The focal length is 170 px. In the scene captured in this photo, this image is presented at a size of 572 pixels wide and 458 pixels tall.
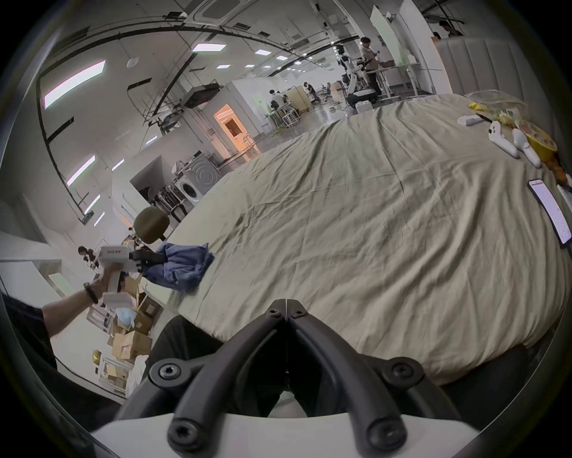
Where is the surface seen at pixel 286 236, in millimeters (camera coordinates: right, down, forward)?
(1, 16, 353)

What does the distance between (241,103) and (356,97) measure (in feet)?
16.111

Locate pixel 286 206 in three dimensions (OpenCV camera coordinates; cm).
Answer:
(0.2, -6.0, 44.0)

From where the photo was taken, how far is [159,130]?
16.478 ft

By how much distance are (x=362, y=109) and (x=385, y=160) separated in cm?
317.0

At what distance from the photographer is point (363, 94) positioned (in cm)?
253.9

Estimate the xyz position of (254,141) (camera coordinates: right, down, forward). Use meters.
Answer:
(-1.320, -3.675, 6.385)

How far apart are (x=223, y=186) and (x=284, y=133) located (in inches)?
169.28

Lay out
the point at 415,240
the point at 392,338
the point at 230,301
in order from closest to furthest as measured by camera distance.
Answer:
the point at 392,338
the point at 415,240
the point at 230,301

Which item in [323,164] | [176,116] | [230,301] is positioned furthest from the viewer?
[176,116]

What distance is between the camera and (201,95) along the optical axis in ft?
15.518

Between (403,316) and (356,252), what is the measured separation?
0.118 m

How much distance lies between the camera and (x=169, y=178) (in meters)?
5.689

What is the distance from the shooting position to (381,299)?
0.174 metres

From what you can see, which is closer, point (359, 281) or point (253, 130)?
point (359, 281)

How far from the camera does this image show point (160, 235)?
1.512 m

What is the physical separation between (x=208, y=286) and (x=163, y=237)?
1.701m

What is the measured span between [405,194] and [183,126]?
8.666 m

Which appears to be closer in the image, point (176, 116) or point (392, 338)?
point (392, 338)

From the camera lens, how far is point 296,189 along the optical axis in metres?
0.471

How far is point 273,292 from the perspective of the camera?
26.8 cm

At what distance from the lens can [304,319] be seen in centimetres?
8.3
